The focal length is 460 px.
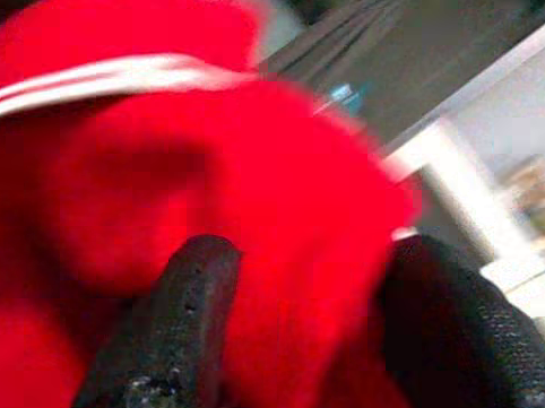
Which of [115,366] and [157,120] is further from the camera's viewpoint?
[157,120]

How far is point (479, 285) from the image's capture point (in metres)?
0.075

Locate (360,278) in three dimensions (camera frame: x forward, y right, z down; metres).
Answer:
(0.089, 0.017, 0.015)

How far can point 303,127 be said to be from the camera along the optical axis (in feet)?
0.354

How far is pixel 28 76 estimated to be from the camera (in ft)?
0.320

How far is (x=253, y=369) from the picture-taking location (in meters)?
0.092

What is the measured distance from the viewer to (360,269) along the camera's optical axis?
9.0cm

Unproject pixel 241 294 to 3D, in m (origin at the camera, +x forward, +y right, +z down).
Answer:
(0.096, -0.007, 0.019)

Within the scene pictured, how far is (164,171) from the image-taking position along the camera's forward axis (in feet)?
0.338

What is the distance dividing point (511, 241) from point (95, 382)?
3.109 feet

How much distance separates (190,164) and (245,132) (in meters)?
0.014

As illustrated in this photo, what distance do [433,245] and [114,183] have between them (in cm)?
7.2

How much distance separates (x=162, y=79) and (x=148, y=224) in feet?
0.112

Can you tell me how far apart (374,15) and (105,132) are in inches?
50.71

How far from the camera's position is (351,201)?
0.315 ft

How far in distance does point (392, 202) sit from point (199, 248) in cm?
4.2

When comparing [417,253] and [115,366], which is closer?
[115,366]

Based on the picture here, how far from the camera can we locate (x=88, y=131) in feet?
0.346

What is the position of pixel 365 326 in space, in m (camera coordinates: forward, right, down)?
(0.089, 0.018, 0.024)

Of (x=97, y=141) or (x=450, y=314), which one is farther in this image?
(x=97, y=141)

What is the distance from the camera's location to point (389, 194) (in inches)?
3.95
